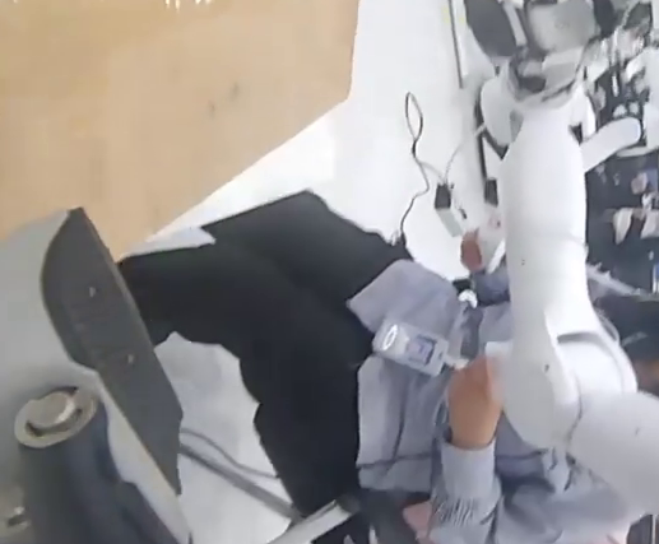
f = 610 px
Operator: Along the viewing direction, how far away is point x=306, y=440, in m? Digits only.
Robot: 0.914
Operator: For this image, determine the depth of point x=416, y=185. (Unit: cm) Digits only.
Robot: 257.1
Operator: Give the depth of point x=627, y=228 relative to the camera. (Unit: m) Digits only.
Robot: 3.838
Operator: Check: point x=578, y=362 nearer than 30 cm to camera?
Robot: no
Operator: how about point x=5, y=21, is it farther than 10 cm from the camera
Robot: yes
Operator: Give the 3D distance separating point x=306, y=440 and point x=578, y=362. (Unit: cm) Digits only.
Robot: 45.4
